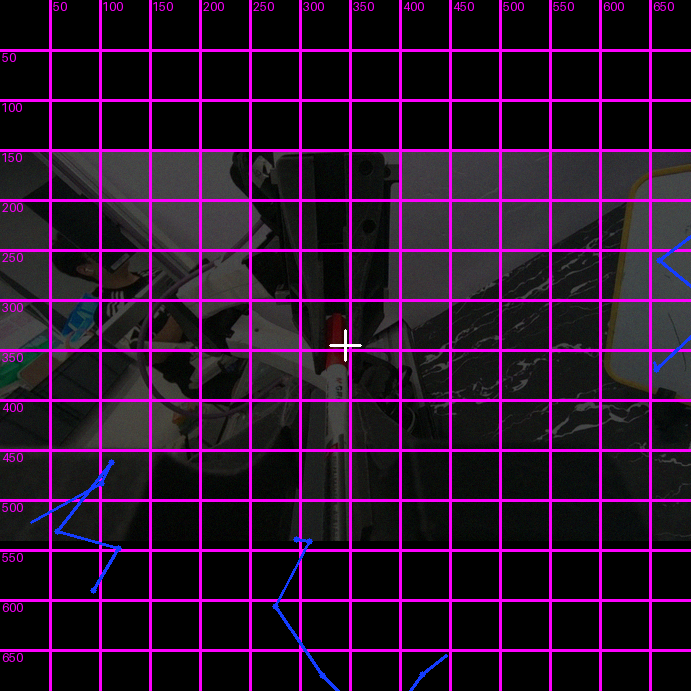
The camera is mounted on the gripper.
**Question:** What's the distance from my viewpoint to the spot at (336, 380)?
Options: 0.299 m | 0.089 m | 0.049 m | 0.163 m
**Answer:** 0.163 m

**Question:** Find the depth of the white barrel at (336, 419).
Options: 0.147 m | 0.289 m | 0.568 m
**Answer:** 0.147 m

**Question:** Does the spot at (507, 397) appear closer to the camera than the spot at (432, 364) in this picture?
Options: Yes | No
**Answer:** Yes

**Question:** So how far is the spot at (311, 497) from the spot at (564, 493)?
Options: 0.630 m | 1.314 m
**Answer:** 0.630 m

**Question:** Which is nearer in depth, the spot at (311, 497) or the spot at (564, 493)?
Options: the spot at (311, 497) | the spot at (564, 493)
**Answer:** the spot at (564, 493)

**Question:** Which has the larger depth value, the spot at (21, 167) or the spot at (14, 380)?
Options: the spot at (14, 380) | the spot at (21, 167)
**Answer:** the spot at (21, 167)

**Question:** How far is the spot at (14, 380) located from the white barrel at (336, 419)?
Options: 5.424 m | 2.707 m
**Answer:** 2.707 m

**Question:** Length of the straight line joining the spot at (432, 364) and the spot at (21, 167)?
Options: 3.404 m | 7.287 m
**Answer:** 3.404 m

